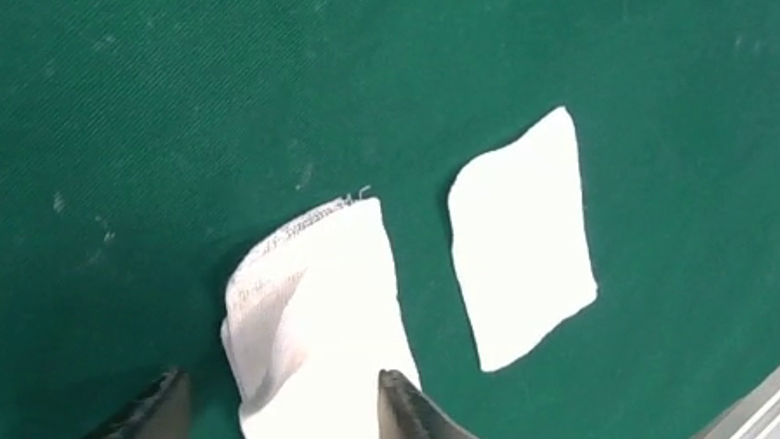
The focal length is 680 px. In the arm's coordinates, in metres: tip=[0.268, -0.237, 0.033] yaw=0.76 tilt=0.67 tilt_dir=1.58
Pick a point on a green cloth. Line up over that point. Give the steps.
Green cloth: pixel (61, 72)
Spot straight below the gripper: (255, 348)
Offset right in the image ≈ -0.036 m
Offset up in the image ≈ 0.065 m
Image right, in the arm's axes = (cos(yaw), sin(yaw)) = (cos(0.76), sin(0.76)) = (0.725, 0.689)
Image up, in the arm's axes = (-sin(yaw), cos(yaw)) = (-0.689, 0.725)
Move = offset right × image right + offset up × image up = -0.036 × (0.725, 0.689) + 0.065 × (-0.689, 0.725) = (-0.071, 0.022) m
Goal = tip + move = (0.268, -0.237) + (-0.071, 0.022) = (0.197, -0.215) m
Distance to move = √((-0.071)² + 0.022²) = 0.074 m
Lined up to begin with (within 0.02 m)? 0.074 ≥ 0.02, so no
